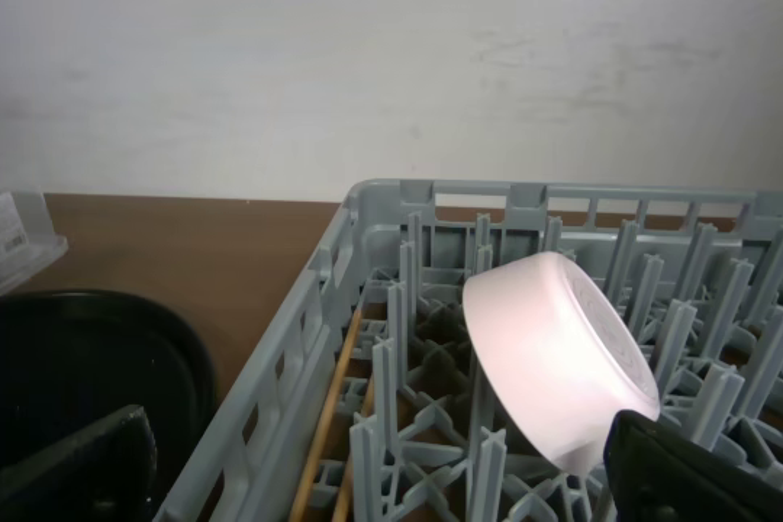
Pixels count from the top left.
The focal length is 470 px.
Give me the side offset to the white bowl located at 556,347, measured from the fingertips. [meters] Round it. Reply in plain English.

Measured sideways from the fingers, the position of the white bowl located at 556,347 is 0.08 m right.

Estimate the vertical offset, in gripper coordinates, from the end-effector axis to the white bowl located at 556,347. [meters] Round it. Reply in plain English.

For the arm to point straight at the white bowl located at 556,347, its up/down shift in the gripper's frame is 0.05 m down.

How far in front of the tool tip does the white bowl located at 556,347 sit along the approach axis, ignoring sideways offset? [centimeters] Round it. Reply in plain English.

The forward offset of the white bowl located at 556,347 from the gripper's fingertips along the gripper's pointing direction is 11 cm.

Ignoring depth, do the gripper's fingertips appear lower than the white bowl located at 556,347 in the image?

Yes.

